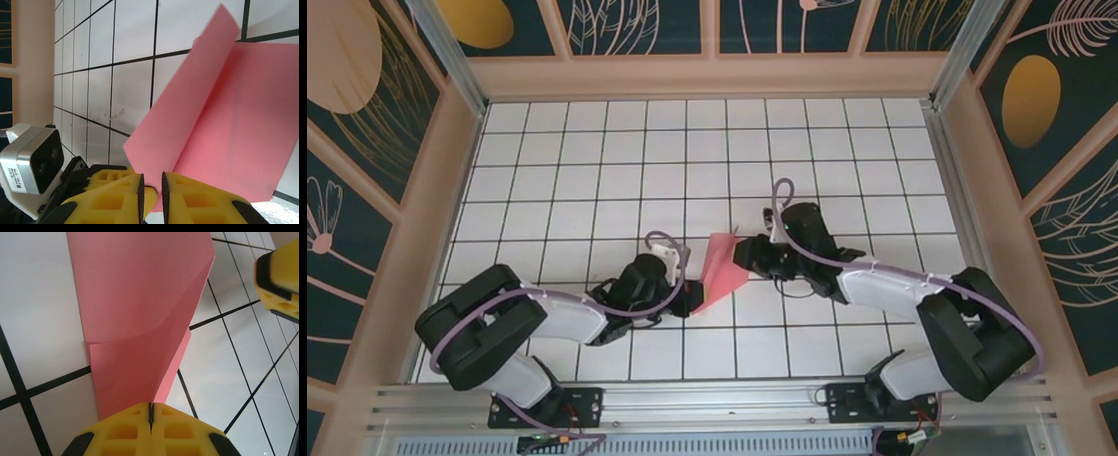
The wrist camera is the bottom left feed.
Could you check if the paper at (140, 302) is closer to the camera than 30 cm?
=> yes
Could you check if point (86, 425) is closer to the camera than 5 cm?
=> no
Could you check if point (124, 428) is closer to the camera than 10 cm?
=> yes
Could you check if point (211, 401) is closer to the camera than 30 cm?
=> yes
